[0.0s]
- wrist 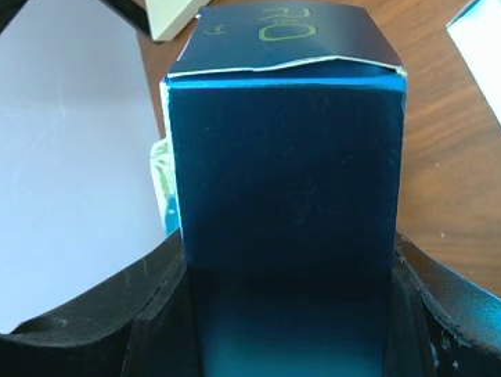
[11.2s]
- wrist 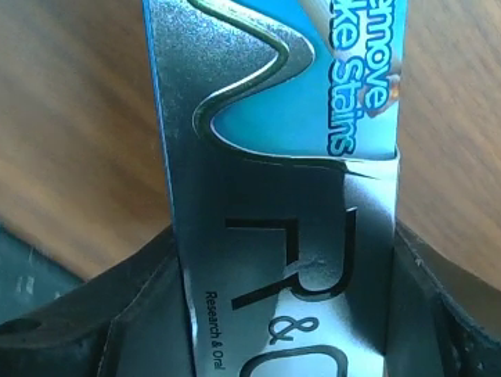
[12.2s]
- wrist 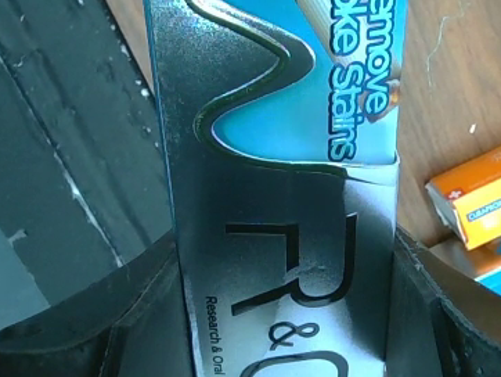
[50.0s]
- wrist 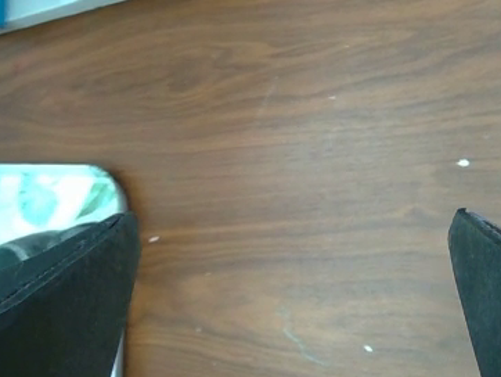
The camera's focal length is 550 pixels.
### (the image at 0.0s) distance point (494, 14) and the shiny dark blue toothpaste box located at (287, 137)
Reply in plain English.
The distance is about 18.6 cm.

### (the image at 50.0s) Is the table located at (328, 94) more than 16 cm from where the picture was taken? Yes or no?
yes

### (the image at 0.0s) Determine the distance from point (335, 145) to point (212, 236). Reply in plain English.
Approximately 2.8 cm.

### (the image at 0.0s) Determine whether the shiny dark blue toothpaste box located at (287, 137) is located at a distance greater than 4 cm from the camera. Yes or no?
yes

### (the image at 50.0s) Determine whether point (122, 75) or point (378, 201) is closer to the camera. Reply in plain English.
Should be point (378, 201).

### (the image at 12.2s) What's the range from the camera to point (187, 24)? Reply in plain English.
8.7 cm or so.

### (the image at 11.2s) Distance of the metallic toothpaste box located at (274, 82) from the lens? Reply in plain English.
The metallic toothpaste box located at (274, 82) sits about 9.4 cm away.

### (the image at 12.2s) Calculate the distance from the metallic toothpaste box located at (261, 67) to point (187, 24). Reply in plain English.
Roughly 1.4 cm in a straight line.

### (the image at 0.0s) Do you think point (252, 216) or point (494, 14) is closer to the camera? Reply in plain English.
Point (252, 216) is in front.

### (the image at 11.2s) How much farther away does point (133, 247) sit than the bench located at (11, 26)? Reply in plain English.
Roughly 3.6 cm farther from the camera.

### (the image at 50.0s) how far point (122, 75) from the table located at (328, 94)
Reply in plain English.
It's about 22.2 cm.

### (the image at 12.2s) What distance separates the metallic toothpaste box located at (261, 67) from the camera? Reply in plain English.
9.1 cm from the camera.

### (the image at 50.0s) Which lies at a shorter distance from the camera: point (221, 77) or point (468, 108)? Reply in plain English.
It looks like point (468, 108) is nearer.

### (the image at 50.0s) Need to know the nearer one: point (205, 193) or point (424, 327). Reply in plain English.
The closer one is point (424, 327).

